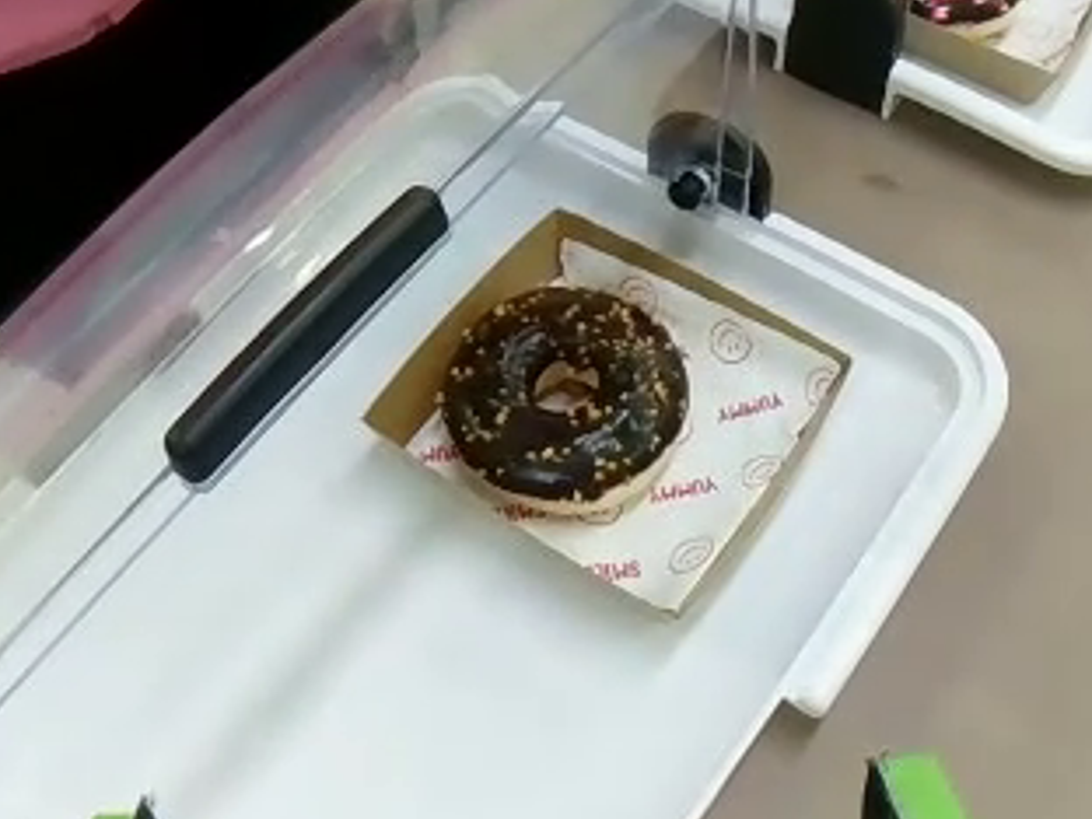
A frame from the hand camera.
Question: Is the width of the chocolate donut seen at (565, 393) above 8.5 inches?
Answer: Nope.

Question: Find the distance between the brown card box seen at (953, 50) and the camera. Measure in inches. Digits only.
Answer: 22.2

